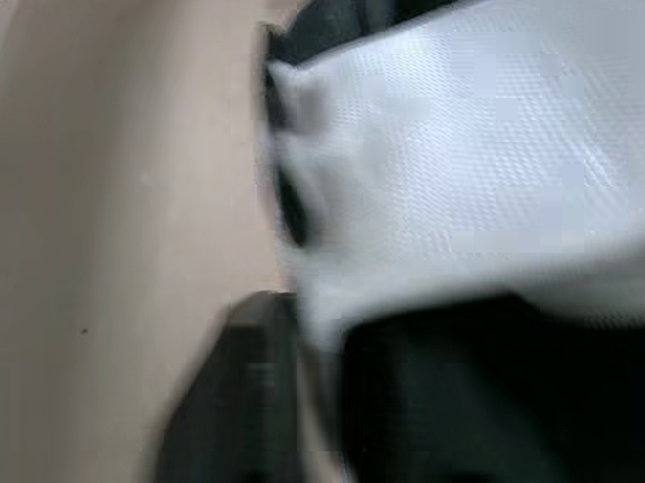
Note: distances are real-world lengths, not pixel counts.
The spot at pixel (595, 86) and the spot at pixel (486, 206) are 3 cm apart.
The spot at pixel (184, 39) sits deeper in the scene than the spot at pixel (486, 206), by 14 cm.
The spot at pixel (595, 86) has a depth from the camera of 8 cm.
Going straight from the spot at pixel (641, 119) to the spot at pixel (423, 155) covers 3 cm.
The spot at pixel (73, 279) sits 17 cm from the camera.
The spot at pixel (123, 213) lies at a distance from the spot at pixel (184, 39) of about 8 cm.
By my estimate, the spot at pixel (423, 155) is 9 cm from the camera.
